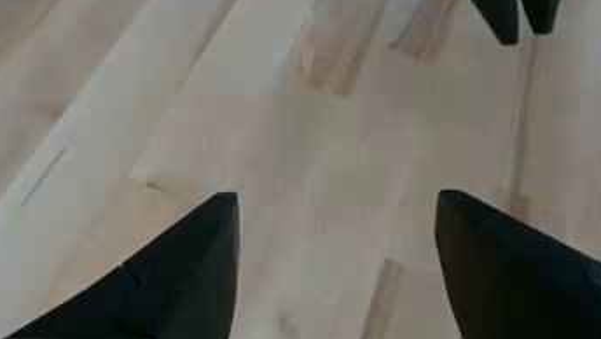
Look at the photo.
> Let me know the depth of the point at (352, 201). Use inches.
roughly 11.4 in
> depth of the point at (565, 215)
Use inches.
roughly 12.0 in
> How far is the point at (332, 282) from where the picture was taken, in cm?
roughly 26.9 cm
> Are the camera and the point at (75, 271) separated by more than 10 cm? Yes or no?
yes
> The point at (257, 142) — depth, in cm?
roughly 29.8 cm
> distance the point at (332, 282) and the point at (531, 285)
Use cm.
roughly 19.9 cm
